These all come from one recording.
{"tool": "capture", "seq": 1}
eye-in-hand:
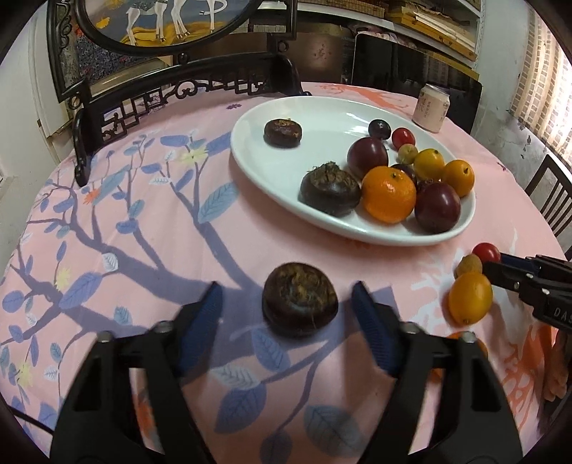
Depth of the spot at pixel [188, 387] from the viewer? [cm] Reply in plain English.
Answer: Around 8.6 cm.
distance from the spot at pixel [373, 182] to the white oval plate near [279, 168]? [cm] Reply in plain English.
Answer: Looks like 8.8 cm.
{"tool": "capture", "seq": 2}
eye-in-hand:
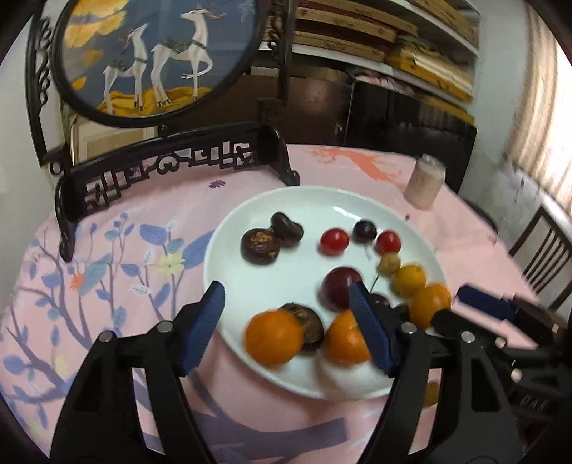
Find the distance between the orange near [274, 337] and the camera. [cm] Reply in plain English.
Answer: Depth: 12.2 cm.
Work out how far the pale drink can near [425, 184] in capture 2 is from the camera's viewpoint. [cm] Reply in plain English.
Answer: Roughly 33.3 cm.
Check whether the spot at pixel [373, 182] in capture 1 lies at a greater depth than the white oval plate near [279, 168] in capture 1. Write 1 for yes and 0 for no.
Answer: 0
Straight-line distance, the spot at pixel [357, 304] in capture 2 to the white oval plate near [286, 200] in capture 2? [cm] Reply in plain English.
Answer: About 19.0 cm, straight-line.
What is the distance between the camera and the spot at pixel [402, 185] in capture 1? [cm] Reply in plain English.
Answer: Roughly 13.9 cm.
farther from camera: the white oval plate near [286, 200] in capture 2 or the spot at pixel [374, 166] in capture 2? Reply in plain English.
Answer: That's the spot at pixel [374, 166] in capture 2.
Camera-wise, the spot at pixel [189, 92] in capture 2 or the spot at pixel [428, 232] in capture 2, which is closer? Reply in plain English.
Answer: The nearer one is the spot at pixel [189, 92] in capture 2.
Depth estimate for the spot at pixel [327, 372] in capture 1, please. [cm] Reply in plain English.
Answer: That's 9.8 cm.
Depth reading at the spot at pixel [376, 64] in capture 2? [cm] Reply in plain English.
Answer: Roughly 82.6 cm.
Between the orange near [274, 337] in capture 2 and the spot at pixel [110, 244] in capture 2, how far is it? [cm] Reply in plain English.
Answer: About 23.9 cm.
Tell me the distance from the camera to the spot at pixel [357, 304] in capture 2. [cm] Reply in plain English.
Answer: Roughly 10.5 cm from the viewpoint.
